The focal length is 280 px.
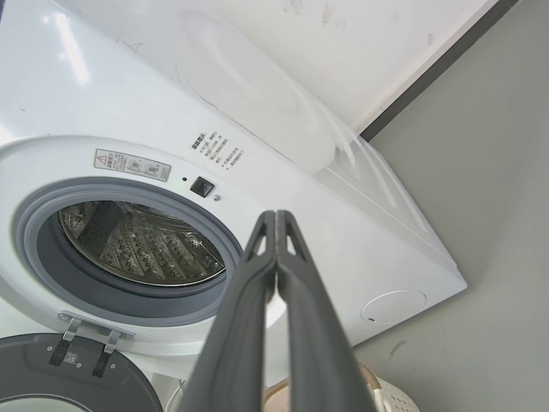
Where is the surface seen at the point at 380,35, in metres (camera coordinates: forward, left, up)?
(0.761, -0.290, 0.468)

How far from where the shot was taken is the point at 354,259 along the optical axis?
16.22 inches

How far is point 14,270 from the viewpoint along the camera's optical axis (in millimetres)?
434

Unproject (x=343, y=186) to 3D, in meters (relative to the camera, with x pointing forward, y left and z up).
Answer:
(0.373, -0.091, 0.026)

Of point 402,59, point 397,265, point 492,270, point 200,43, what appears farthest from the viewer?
point 402,59

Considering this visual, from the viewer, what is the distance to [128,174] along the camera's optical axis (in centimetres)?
33.0

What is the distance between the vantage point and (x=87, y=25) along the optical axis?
218 millimetres

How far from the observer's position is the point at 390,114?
0.900 metres

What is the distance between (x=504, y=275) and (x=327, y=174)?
0.366 m

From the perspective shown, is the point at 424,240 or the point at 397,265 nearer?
the point at 397,265

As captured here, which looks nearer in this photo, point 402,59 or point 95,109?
point 95,109

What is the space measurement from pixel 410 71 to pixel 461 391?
2.604ft

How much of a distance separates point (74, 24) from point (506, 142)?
72.5cm

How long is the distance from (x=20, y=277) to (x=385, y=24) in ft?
3.227

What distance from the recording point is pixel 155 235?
82.2cm

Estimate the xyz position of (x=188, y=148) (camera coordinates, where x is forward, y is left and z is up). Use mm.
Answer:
(289, 89, 59)

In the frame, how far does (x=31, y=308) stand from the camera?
491 mm

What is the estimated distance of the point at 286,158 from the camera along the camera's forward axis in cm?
30.5

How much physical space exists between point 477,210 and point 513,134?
17.8 cm

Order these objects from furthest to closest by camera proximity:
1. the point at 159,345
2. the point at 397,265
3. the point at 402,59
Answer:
the point at 402,59
the point at 159,345
the point at 397,265

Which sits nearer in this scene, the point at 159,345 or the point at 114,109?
the point at 114,109

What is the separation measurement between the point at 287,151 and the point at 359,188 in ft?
0.519

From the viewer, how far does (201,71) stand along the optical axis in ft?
1.009
